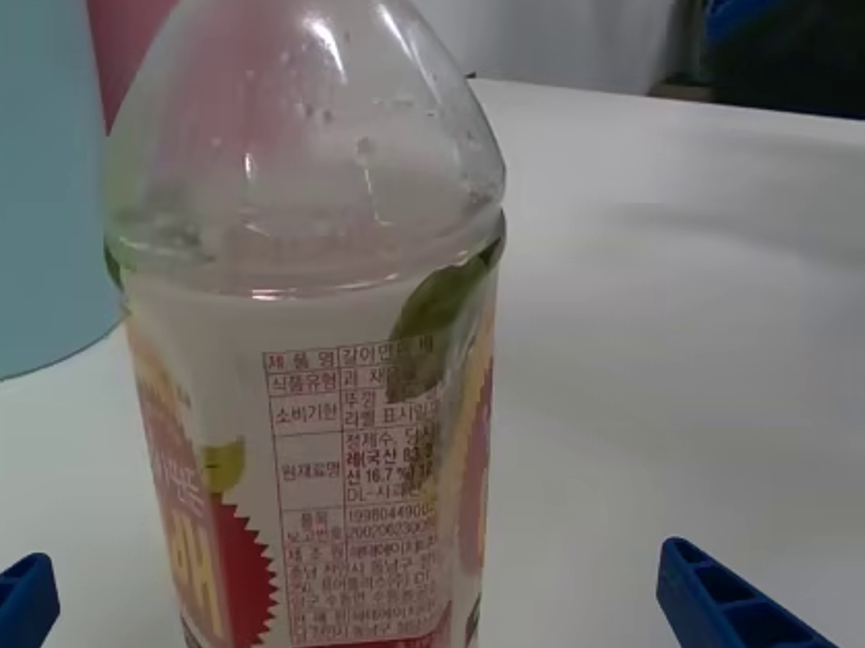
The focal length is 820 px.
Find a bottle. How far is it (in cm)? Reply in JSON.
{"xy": [305, 232], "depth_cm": 11.2}
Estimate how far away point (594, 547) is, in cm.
26.7
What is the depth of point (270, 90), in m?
0.111
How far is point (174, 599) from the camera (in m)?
0.253
